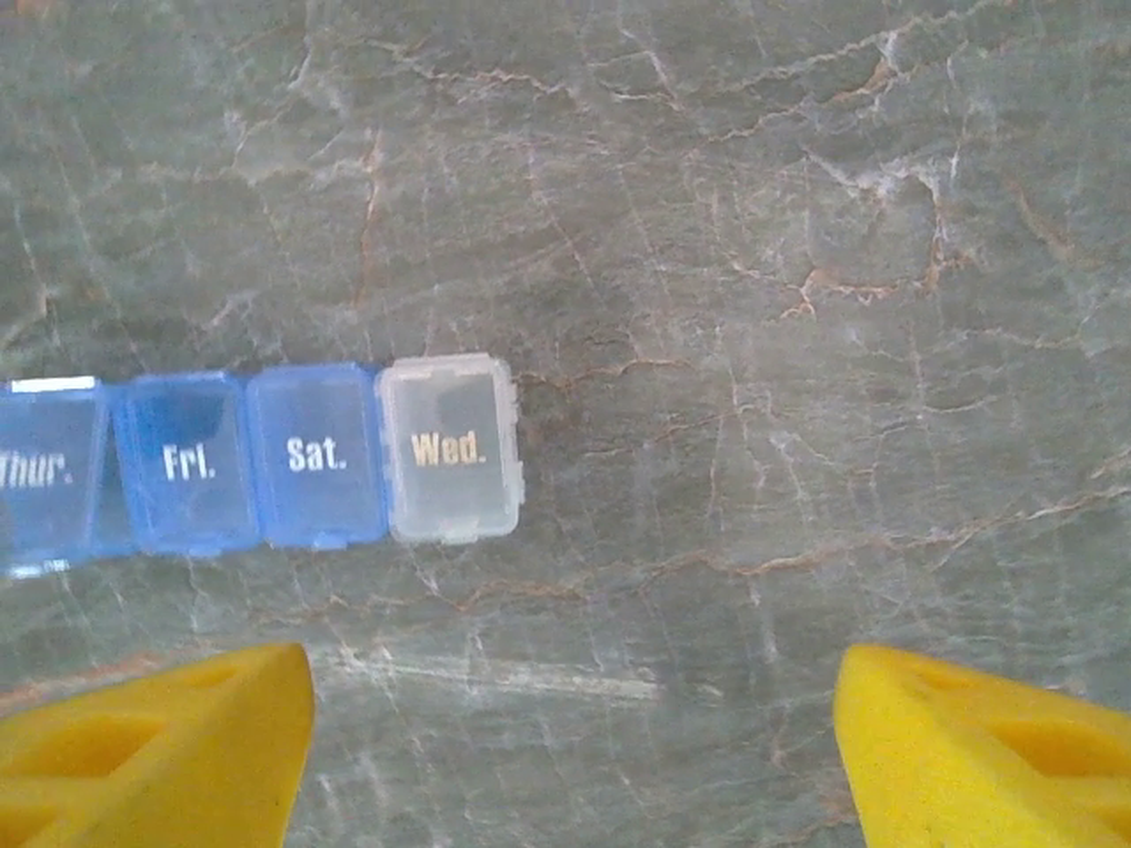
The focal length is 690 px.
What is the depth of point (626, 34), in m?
0.160
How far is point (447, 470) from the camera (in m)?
0.149
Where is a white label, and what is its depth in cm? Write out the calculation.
Location: (304, 454)
Edge pixels: (289, 455), (335, 451)
Apparent size = √((335 - 289)² + (455 - 451)²) = 46 px
True size ≈ 1.0 cm
Depth = focal length · true size / apparent size = 690 · 1.0 / 46 = 15.0 cm
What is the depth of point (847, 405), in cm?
17.1
